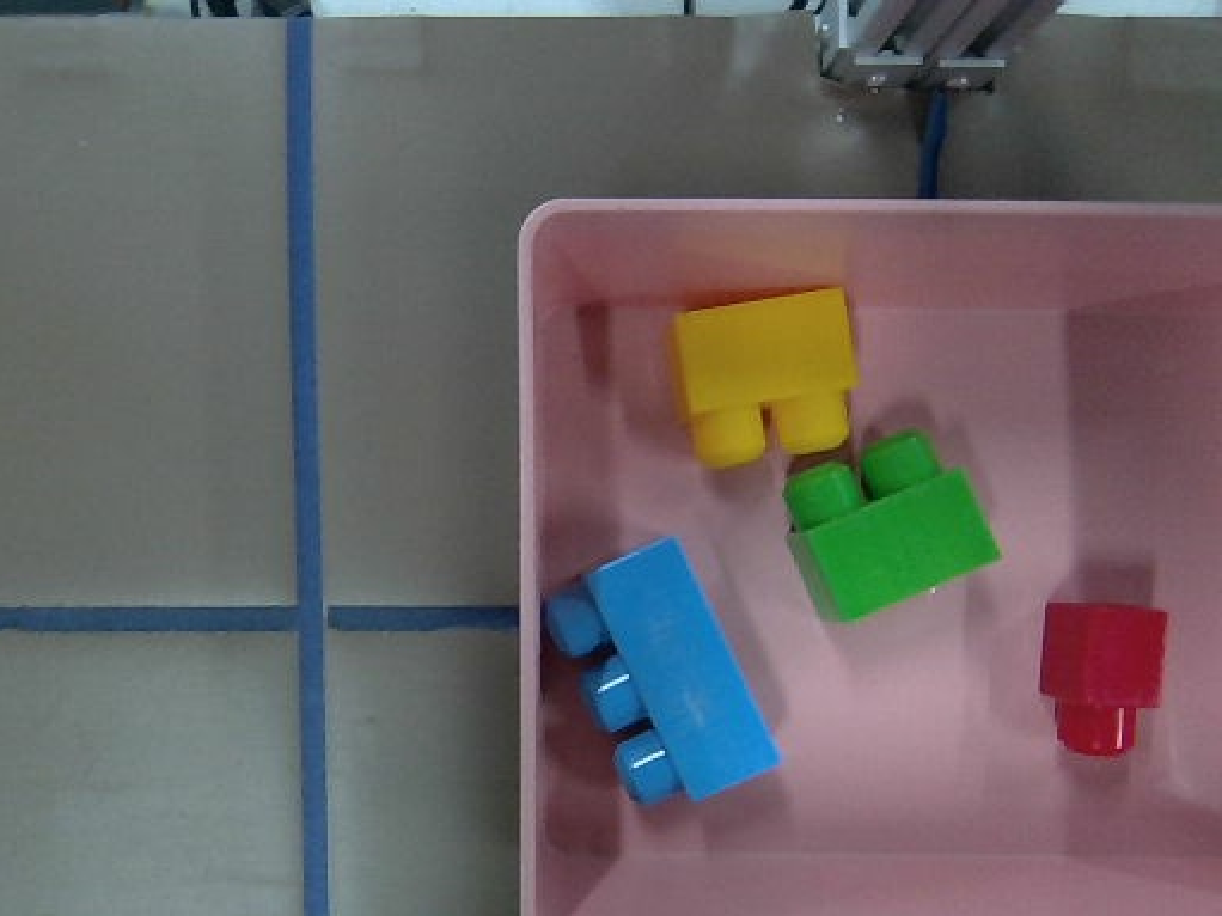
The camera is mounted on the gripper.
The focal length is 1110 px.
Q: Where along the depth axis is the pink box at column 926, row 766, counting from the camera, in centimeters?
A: 44.5
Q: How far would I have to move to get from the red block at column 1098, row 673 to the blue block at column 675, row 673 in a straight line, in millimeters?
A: 157
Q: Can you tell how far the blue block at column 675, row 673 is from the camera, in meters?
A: 0.410
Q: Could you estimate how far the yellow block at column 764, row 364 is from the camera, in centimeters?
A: 40.5
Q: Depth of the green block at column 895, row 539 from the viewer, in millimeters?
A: 407
